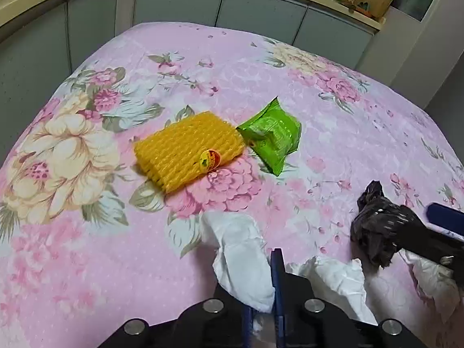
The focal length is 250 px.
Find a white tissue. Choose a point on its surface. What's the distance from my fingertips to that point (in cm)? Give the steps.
Where the fingertips would meet: pixel (258, 262), depth: about 13.1 cm
White tissue: pixel (240, 265), depth: about 9.7 cm
Forward = object depth - fingertip depth = 9.7 - 13.1 = -3.4 cm
Right of the fingertips: about -0.7 cm
Down from the fingertips: about -0.8 cm
Straight-line distance = sqrt(forward^2 + right^2 + down^2) = sqrt((-3.4)^2 + (-0.7)^2 + (-0.8)^2) = 3.6 cm
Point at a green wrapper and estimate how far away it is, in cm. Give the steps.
Position in the image: (272, 133)
Edge pixels: (257, 114), (290, 152)
Size in the image = sqrt((290 - 257)^2 + (152 - 114)^2) = 50 px
Real size: about 4.3 cm
Depth = focal length * real size / size in the image = 250 * 4.3 / 50 = 21.5 cm
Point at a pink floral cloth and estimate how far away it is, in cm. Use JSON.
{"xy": [75, 249], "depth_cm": 12.1}
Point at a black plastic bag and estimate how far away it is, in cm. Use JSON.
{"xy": [378, 221], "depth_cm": 16.4}
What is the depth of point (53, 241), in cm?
11.7
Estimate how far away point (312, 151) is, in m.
0.236
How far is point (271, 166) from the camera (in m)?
0.203
